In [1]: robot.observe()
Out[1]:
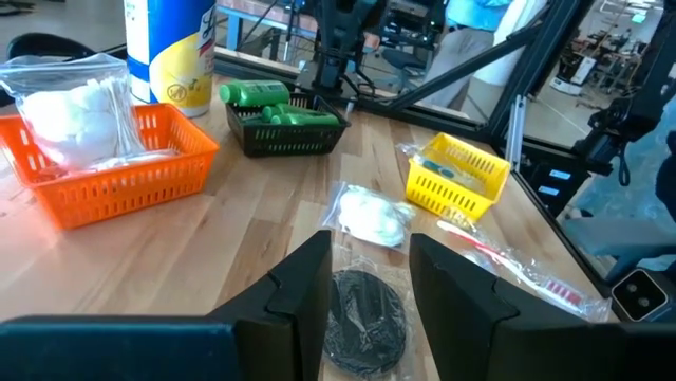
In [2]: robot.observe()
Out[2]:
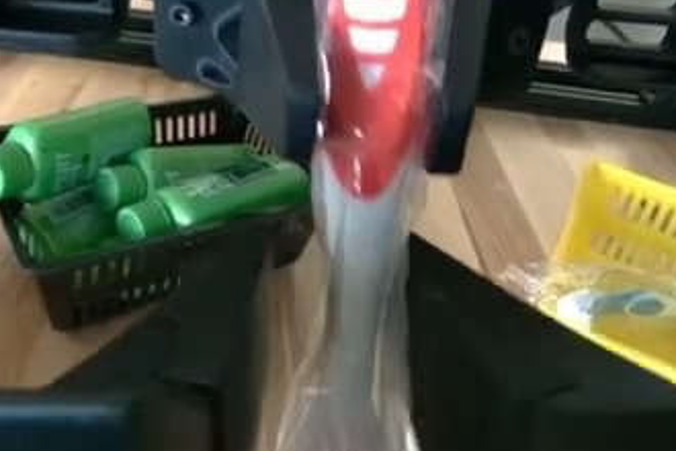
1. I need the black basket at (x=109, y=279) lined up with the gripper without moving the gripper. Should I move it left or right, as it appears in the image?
right
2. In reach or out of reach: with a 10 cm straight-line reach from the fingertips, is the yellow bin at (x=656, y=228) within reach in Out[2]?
no
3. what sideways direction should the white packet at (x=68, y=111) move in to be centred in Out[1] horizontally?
right
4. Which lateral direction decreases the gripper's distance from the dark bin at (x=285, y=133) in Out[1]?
left
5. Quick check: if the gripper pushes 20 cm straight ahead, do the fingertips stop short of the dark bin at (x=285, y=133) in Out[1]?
yes
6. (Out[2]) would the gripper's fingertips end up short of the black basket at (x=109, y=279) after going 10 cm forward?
yes
